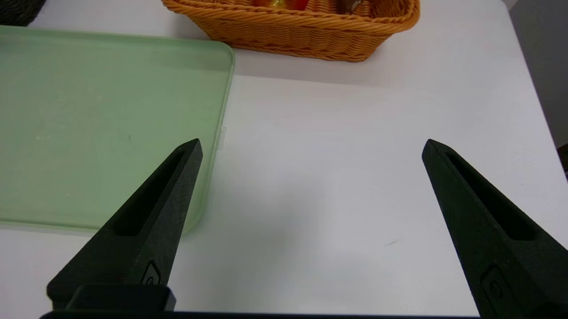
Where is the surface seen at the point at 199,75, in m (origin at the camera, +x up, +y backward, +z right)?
(0.114, -0.381, -0.116)

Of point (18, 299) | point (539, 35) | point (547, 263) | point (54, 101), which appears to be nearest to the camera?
point (547, 263)

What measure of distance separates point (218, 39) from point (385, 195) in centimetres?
29.7

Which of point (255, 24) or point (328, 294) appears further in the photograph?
point (255, 24)

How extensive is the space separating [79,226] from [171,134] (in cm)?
13.5

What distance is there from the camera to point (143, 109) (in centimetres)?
35.7

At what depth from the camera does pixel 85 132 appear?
34.2cm

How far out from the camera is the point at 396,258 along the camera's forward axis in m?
0.289

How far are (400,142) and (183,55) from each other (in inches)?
12.18

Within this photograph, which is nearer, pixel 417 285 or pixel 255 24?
pixel 417 285

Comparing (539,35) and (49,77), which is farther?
(539,35)

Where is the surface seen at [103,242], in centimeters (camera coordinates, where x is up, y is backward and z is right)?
(-2.0, -6.9, -4.4)

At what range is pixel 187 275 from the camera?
0.279 metres

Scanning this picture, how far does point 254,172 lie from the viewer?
325mm

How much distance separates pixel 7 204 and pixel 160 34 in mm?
279

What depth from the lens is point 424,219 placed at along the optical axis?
1.003 feet

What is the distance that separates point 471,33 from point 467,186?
17.81 inches

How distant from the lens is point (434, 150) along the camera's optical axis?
0.355 feet

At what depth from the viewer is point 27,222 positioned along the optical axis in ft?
0.974

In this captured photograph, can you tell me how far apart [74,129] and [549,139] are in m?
0.579

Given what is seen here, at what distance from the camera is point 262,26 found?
0.336 m

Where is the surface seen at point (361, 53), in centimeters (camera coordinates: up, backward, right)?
(13.9, -36.9, 9.7)

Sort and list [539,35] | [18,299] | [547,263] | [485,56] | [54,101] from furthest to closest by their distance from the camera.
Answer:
[539,35], [485,56], [54,101], [18,299], [547,263]
